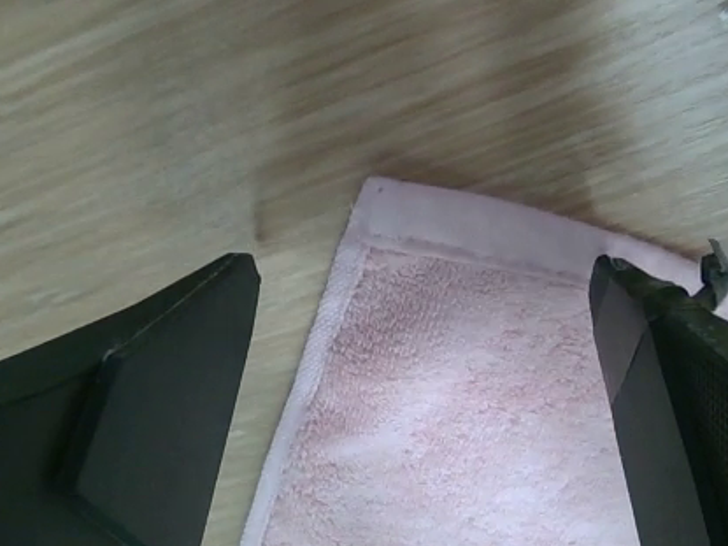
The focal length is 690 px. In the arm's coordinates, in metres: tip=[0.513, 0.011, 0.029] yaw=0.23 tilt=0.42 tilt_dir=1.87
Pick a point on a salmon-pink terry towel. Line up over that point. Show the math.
Salmon-pink terry towel: pixel (442, 467)
Where the gripper would land: (421, 245)
Offset right in the image ≈ 0.006 m
Offset up in the image ≈ -0.074 m
Image right, in the arm's axes = (cos(yaw), sin(yaw)) = (cos(0.23), sin(0.23)) = (0.974, 0.228)
Image up, in the arm's axes = (-sin(yaw), cos(yaw)) = (-0.228, 0.974)
Move = offset right × image right + offset up × image up = 0.006 × (0.974, 0.228) + (-0.074) × (-0.228, 0.974) = (0.023, -0.071) m
Goal = tip + move = (0.513, 0.011) + (0.023, -0.071) = (0.536, -0.060) m
Distance to move = √(0.023² + (-0.071)²) = 0.075 m
Lined up to begin with (within 0.02 m)? 0.075 ≥ 0.02, so no
